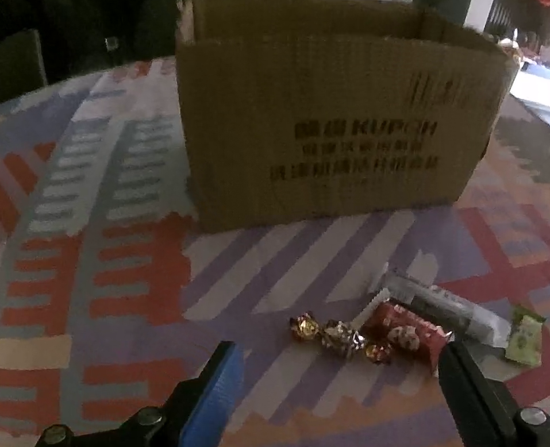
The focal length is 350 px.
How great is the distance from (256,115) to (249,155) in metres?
0.03

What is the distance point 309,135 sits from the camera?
22.0cm

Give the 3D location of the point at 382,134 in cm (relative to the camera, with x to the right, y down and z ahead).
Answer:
(7.1, -6.2, 22.8)

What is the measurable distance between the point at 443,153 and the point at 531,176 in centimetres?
20.4

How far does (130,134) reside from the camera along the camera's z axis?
1.259 ft

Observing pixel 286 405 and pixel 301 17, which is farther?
pixel 301 17

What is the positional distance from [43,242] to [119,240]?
8.4 centimetres

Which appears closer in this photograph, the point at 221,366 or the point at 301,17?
the point at 221,366

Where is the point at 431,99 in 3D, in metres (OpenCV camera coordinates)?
(0.100, -0.086, 0.209)

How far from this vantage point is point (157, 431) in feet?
0.24

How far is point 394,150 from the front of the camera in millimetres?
240

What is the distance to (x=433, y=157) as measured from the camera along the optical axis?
0.25 metres

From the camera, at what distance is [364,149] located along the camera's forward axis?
0.24 meters

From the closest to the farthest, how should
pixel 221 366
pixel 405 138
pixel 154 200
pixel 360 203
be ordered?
pixel 221 366
pixel 405 138
pixel 360 203
pixel 154 200

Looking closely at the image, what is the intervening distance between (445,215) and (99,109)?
0.46 meters

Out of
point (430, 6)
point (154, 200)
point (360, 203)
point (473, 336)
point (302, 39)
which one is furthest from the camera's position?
point (430, 6)

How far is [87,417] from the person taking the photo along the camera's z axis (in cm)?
17.6

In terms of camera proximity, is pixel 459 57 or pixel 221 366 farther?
pixel 459 57

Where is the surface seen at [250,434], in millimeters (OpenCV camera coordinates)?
(-19, 117, 174)

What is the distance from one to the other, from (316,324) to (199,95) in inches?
6.04

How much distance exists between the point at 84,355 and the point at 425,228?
0.28 meters

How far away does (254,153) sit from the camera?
0.23 metres

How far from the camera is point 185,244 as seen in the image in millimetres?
270
